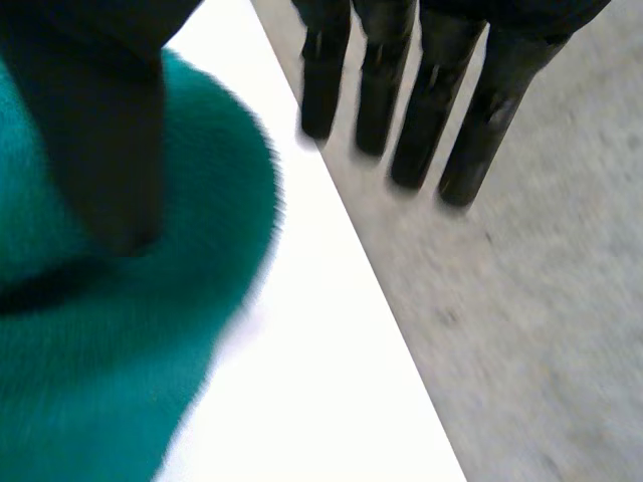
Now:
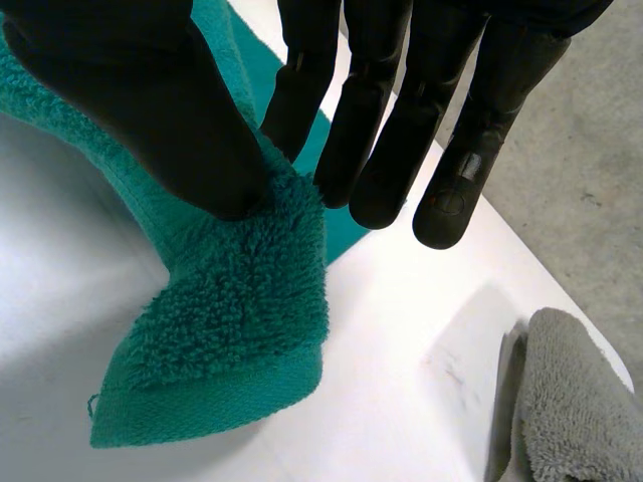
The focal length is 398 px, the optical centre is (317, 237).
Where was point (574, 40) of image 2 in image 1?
[565, 294]
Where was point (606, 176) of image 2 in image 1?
[574, 450]
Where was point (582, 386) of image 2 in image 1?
out of view
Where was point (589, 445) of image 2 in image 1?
out of view
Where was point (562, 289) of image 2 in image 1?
out of view
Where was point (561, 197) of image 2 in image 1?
[520, 452]
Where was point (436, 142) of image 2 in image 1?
[402, 338]
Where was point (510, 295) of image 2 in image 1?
out of view
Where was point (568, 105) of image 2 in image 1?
[547, 357]
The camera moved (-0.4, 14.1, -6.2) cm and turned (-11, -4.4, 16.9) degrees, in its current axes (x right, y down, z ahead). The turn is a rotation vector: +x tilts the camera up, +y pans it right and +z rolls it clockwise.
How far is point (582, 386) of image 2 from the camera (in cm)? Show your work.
In image 1: out of view, so can't triangulate
Estimated depth ~ 26.5 cm
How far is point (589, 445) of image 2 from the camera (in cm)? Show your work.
In image 1: out of view, so can't triangulate
Estimated depth ~ 20.9 cm
